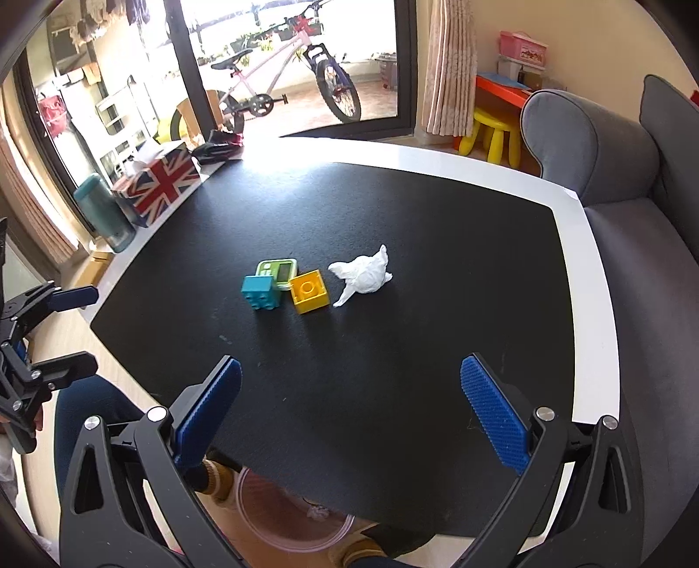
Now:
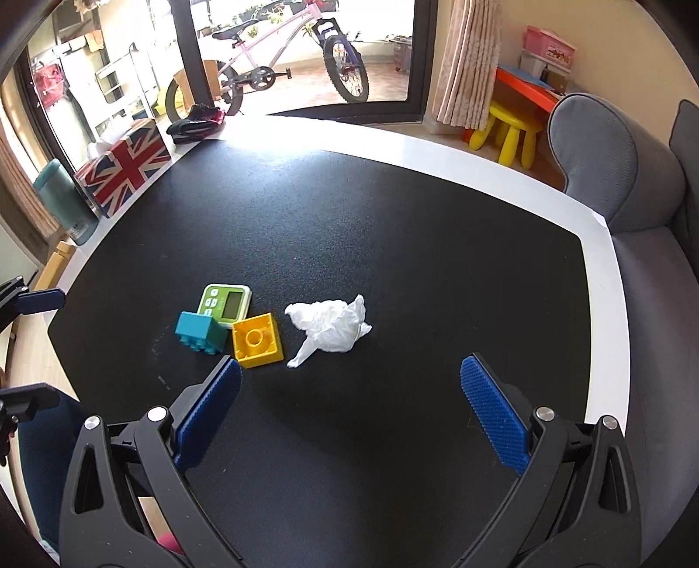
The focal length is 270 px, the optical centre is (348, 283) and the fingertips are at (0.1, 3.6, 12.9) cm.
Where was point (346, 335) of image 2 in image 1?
[376, 275]
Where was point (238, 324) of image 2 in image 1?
[294, 279]
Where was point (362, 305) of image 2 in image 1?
[385, 253]
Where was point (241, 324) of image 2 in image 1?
[296, 279]
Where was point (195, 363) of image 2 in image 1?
[255, 320]
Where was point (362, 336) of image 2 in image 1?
[387, 282]
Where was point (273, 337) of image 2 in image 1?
[322, 285]
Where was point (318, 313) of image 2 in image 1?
[354, 265]
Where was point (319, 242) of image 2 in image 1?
[344, 226]
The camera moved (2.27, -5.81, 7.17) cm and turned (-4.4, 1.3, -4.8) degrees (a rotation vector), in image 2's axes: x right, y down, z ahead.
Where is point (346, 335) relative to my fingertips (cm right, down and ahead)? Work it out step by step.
Same point in image 1: (376, 275)
Lens distortion: small
With the camera's turn undone = (376, 275) rotated by (4.4, -1.3, 4.8) degrees = (371, 256)
Disparity in y = 256 − 335 = -79 px
Pixels from centre = 256 − 283 = -27 px
Depth = (focal length × move down − pixels from centre × move ahead) ÷ disparity = (270 × (-5.81) − (-27) × 7.17) ÷ (-79) = (-1568.7 − (-193.59)) ÷ (-79) = -1375.11 ÷ (-79) = 17.4 cm
Right of the camera = (x − centre x) × depth ÷ focal length = (346 − 348) × 17.4 ÷ 270 = -0.1 cm
Down from the camera = (y − centre y) × depth ÷ focal length = (335 − 283) × 17.4 ÷ 270 = 3.4 cm
From the fingertips = (right, down, depth) − fingertips = (-0.1, 3.4, 17.4) − (0.1, 3.6, 12.9) = (-0.2, -0.2, 4.5) cm
Is that point where the fingertips would close? no
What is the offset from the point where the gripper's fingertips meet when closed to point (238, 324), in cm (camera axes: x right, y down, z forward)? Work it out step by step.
Same point in image 1: (294, 279)
Lens distortion: small
With the camera's turn undone = (294, 279) rotated by (4.4, -1.3, 4.8) degrees = (289, 253)
Disparity in y = 253 − 324 = -71 px
Pixels from centre = 253 − 283 = -30 px
Depth = (focal length × move down − pixels from centre × move ahead) ÷ disparity = (270 × (-5.81) − (-30) × 7.17) ÷ (-71) = (-1568.7 − (-215.1)) ÷ (-71) = -1353.6 ÷ (-71) = 19.1 cm
Right of the camera ≈ -8.4 cm
Down from the camera ≈ 3.1 cm
From the fingertips = (right, down, depth) − fingertips = (-8.4, 3.1, 19.1) − (0.1, 3.6, 12.9) = (-8.5, -0.5, 6.2) cm
Is that point where the fingertips would close? no
